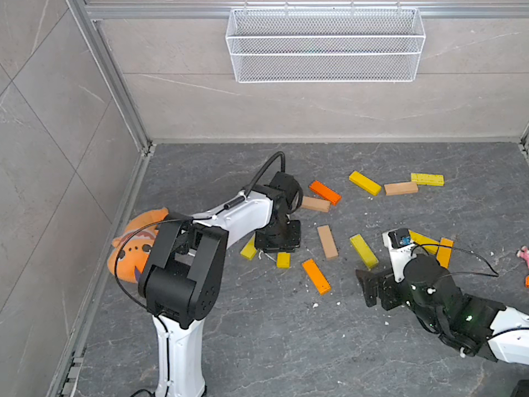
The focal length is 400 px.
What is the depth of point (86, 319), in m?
0.941
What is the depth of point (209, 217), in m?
0.587
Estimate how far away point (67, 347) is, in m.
0.901
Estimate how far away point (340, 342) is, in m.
0.859
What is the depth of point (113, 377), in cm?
81.5
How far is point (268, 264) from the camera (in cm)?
97.6
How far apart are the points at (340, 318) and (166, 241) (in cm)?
48.2
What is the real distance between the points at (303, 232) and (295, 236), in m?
0.134
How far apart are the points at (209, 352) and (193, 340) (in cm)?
29.0
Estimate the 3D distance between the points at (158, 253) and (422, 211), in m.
0.719
